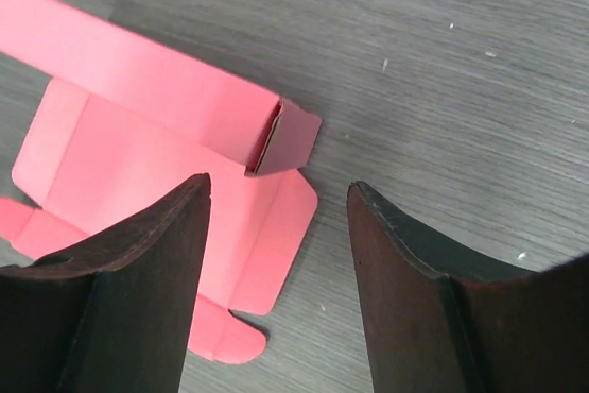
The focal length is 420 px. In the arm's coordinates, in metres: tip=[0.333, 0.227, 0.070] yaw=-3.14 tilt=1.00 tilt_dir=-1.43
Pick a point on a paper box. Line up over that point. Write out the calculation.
Paper box: pixel (107, 164)
Spot straight below the gripper: (301, 187)
Offset right in the image ~ -0.105 m
Offset up in the image ~ 0.012 m
Image right, in the arm's axes = (cos(yaw), sin(yaw)) = (cos(-3.14), sin(-3.14)) = (-1.000, -0.002)
Image up, in the arm's axes = (-sin(yaw), cos(yaw)) = (0.002, -1.000)
Move = offset right * image right + offset up * image up = -0.105 * (-1.000, -0.002) + 0.012 * (0.002, -1.000) = (0.105, -0.012) m
Target = tip + move = (0.333, 0.227) + (0.105, -0.012) = (0.438, 0.215) m
Length of the move = sqrt(0.105**2 + (-0.012)**2) = 0.106 m
Lined up already (within 0.02 m)? 0.106 >= 0.02, so no
